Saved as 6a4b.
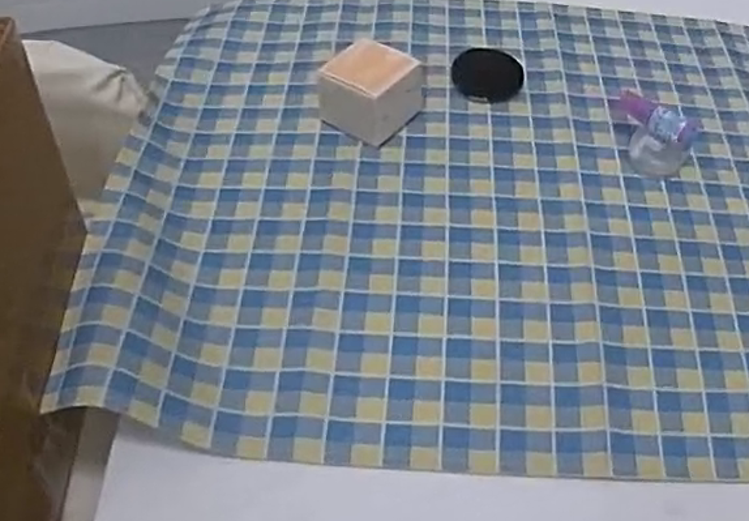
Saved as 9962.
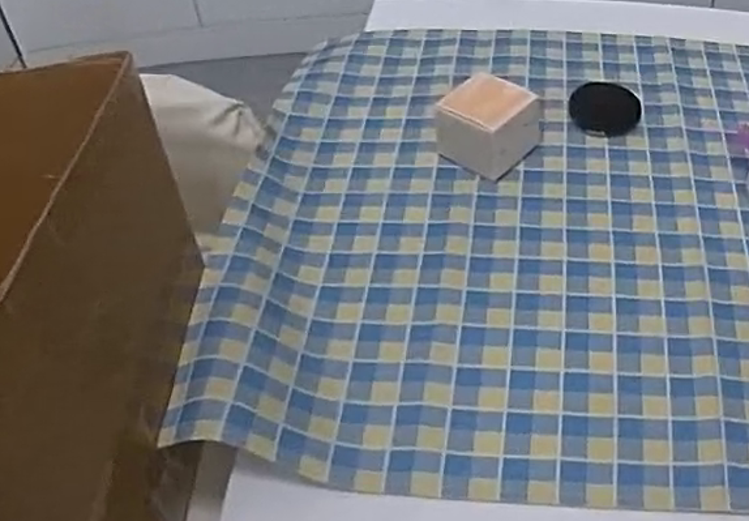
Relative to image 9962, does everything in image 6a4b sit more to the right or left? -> left
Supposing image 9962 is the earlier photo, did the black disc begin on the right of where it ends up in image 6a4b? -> yes
